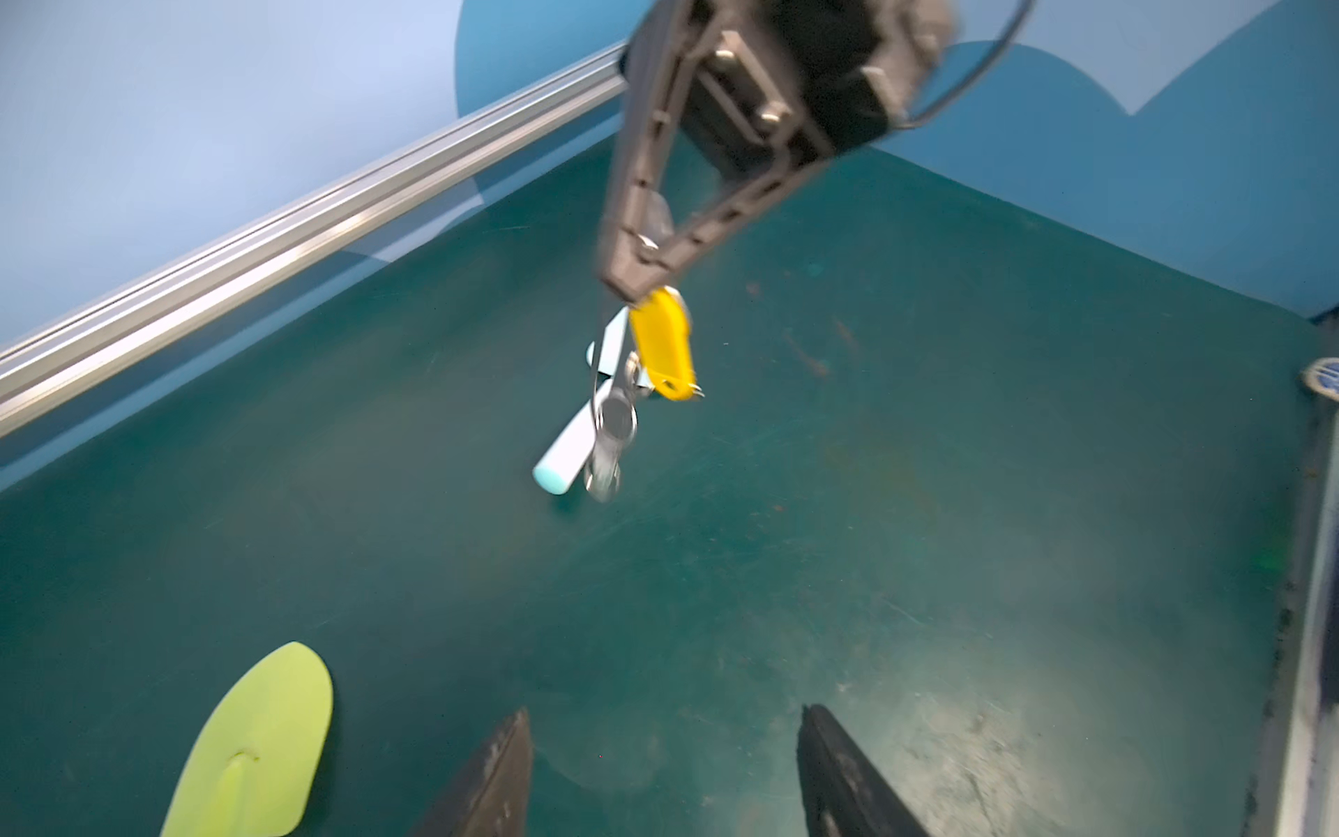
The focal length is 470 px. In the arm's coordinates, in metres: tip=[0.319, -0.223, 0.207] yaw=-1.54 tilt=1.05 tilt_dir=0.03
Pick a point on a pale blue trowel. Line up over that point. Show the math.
Pale blue trowel: at (569, 452)
Where the gripper would land: (655, 779)
Error right in the picture ~ -0.058 m
Error up in the picture ~ 0.176 m
Picture right, in the arm's axes = (cos(yaw), sin(yaw)) = (cos(-1.54), sin(-1.54)) = (0.031, -1.000)
Picture up, in the arm's axes = (-sin(yaw), cos(yaw)) = (1.000, 0.031)
Move = error right * picture right + error up * picture up = -0.058 * (0.031, -1.000) + 0.176 * (1.000, 0.031) = (0.174, 0.063) m
New position = tip + move = (0.319, -0.223) + (0.174, 0.063) = (0.493, -0.160) m
Length of the move = sqrt(0.174**2 + 0.063**2) = 0.185 m
Lined up already (within 0.02 m)? 0.185 >= 0.02, so no
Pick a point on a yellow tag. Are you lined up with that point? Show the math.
Yellow tag: at (663, 351)
Where the gripper would land: (655, 779)
Error right in the picture ~ 0.005 m
Error up in the picture ~ 0.114 m
Picture right, in the arm's axes = (cos(yaw), sin(yaw)) = (cos(-1.54), sin(-1.54)) = (0.031, -1.000)
Picture up, in the arm's axes = (-sin(yaw), cos(yaw)) = (1.000, 0.031)
Move = error right * picture right + error up * picture up = 0.005 * (0.031, -1.000) + 0.114 * (1.000, 0.031) = (0.114, -0.001) m
New position = tip + move = (0.319, -0.223) + (0.114, -0.001) = (0.433, -0.224) m
Length of the move = sqrt(0.114**2 + (-0.001)**2) = 0.114 m
Lined up (within 0.02 m)? 0.114 >= 0.02, so no
